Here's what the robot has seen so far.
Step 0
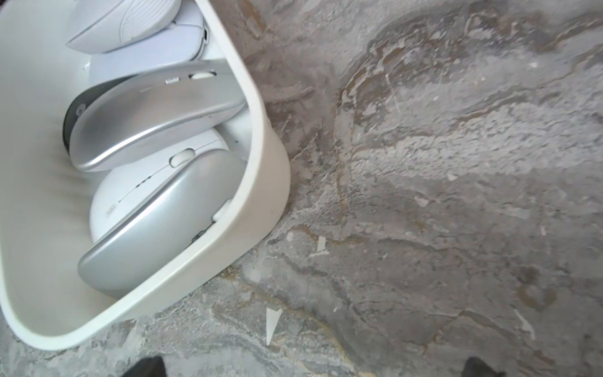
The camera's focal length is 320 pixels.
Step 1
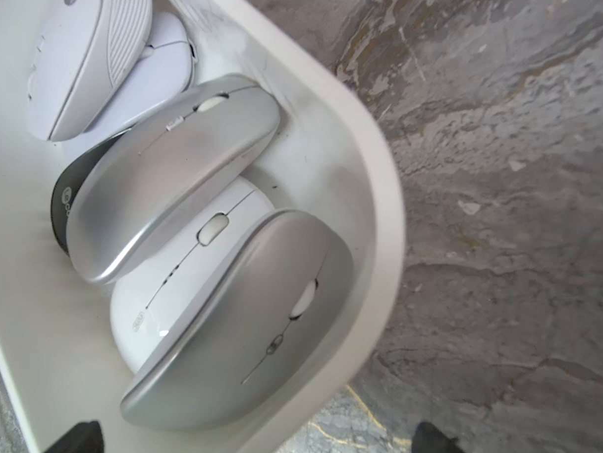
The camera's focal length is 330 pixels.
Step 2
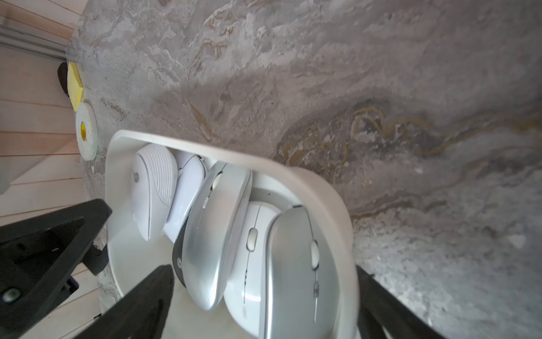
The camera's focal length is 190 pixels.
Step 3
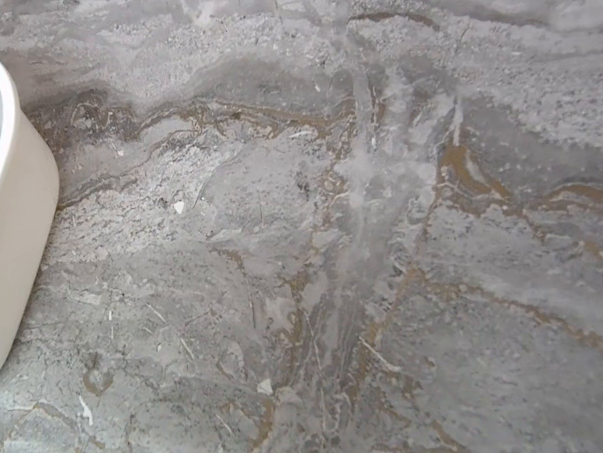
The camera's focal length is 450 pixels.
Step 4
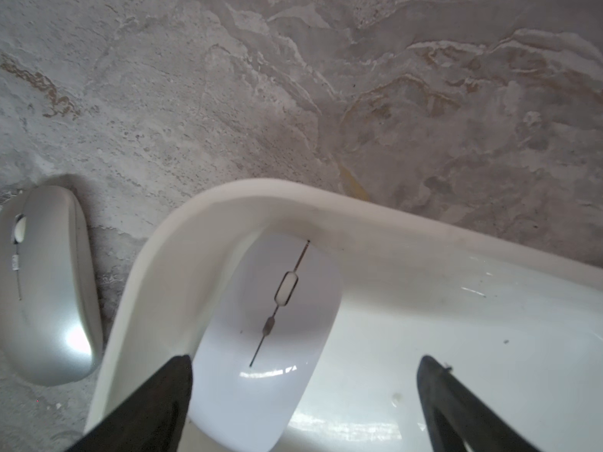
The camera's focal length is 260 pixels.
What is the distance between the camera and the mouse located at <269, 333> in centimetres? roughly 12.4 centimetres
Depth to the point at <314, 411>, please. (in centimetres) roughly 14.5 centimetres
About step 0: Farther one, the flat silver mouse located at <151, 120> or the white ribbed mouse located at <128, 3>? the white ribbed mouse
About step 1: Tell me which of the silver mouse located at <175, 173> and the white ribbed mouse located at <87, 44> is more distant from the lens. the white ribbed mouse
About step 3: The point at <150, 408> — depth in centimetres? roughly 18.5 centimetres
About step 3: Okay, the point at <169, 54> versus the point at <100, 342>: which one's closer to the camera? the point at <100, 342>
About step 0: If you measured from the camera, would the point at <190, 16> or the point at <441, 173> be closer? the point at <441, 173>
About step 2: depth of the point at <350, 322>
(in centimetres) roughly 7.2 centimetres
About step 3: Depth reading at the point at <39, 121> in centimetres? roughly 23.3 centimetres
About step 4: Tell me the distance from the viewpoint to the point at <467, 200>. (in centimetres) roughly 14.2 centimetres
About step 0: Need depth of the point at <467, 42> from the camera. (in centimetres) roughly 18.0 centimetres
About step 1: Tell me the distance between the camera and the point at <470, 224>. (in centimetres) roughly 13.5 centimetres
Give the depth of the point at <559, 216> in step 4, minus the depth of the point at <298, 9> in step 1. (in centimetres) -3.7 centimetres
